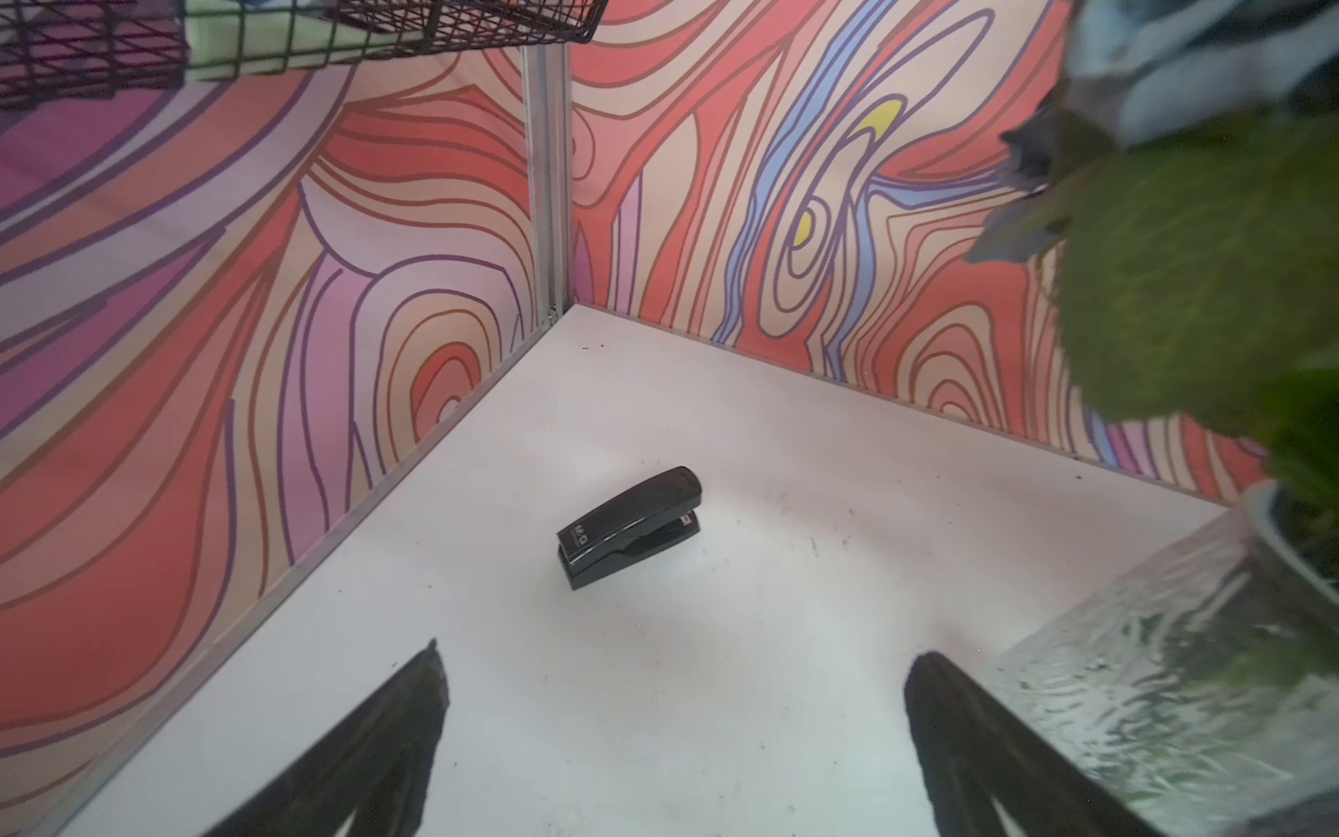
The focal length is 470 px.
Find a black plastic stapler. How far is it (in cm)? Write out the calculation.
Pixel: (630, 525)
Edge pixels: (559, 558), (702, 493)
Span in the image = sqrt((702 - 559)^2 + (558 - 493)^2) = 157 px
Physical span: about 10.1 cm
Depth = focal length * physical span / span in the image = 470 * 10.1 / 157 = 30.2 cm
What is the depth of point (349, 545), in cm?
31.2
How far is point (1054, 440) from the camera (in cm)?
50.1
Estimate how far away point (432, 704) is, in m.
0.09
